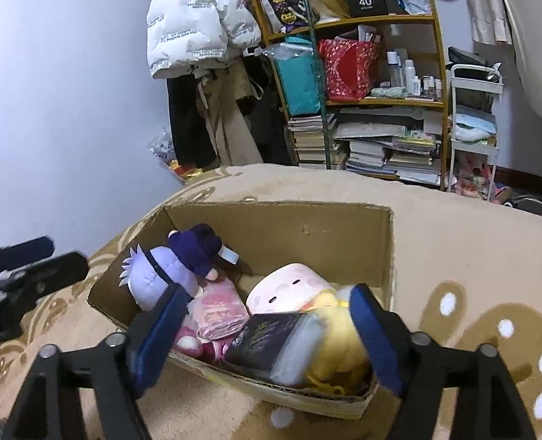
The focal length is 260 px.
The open cardboard box at column 281, row 230 is farther from the camera than the black tissue pack at column 269, row 337 by 9.1 centimetres.
Looking at the pale pink square plush at column 290, row 288 and the yellow plush at column 338, row 356, the camera sits closer to the yellow plush.
In this image, the depth of point column 386, row 173 is roughly 99.4 centimetres.
The distance from the camera to point column 333, row 215 comes out to 21.0 centimetres.
